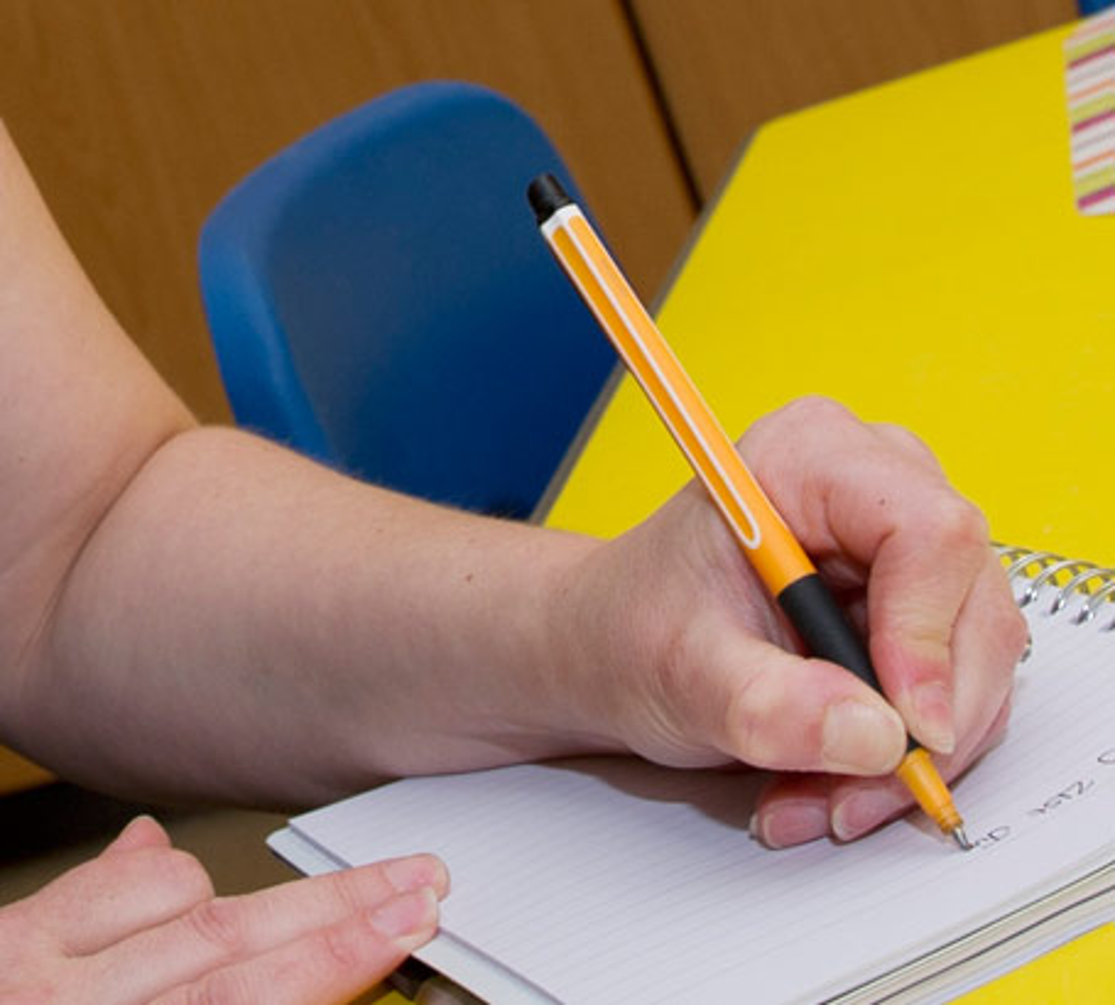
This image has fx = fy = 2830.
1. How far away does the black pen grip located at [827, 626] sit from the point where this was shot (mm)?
Roughly 538 mm.
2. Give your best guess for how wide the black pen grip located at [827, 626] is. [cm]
Approximately 0.9 cm.
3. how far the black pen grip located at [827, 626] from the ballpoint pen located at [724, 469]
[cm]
3.7 cm or so.
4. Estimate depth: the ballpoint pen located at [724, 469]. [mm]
Roughly 549 mm.
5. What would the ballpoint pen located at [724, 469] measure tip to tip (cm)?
Around 15.3 cm, longest side.
